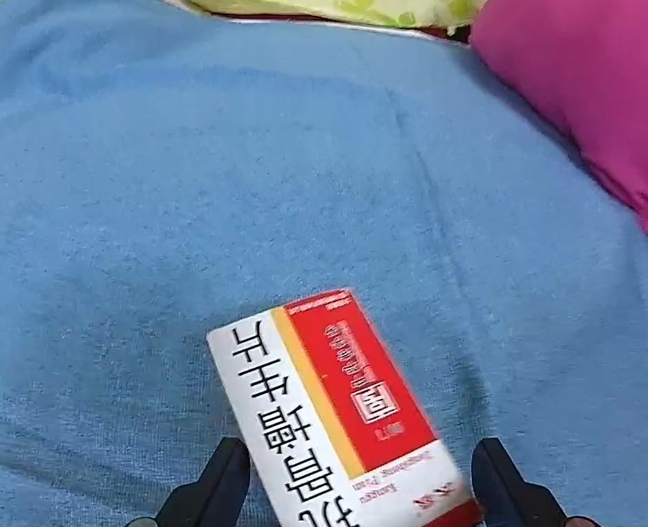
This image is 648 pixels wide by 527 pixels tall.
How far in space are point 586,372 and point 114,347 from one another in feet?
0.722

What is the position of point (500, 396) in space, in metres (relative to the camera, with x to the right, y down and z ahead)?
(0.075, 0.054, 0.161)

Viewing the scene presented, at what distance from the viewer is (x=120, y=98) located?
0.296 meters

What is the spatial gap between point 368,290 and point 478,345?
56 millimetres

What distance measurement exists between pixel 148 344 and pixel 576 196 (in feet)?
0.996

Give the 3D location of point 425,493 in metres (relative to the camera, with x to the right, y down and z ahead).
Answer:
(0.024, 0.055, 0.090)

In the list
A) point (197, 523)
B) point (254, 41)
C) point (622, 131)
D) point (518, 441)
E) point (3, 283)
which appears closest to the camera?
point (197, 523)

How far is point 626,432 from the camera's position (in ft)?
0.516

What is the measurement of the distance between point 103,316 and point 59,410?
0.046m

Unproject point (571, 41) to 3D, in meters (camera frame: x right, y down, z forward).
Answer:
(0.225, -0.225, 0.315)

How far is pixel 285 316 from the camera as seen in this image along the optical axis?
0.122 meters

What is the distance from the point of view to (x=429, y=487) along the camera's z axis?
0.091 meters

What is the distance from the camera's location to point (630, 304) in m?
0.215

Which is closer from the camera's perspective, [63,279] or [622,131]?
[63,279]

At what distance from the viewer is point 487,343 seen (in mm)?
178

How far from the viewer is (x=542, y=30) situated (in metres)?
0.346

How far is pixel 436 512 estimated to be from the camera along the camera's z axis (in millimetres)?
87

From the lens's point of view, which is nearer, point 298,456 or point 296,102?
point 298,456

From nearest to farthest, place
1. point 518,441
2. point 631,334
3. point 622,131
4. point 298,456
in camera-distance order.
point 298,456 < point 518,441 < point 631,334 < point 622,131

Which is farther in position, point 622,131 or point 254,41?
point 254,41

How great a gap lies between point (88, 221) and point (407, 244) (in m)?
0.171

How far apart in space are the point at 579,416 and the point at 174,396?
0.581ft

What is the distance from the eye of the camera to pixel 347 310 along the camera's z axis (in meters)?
0.126
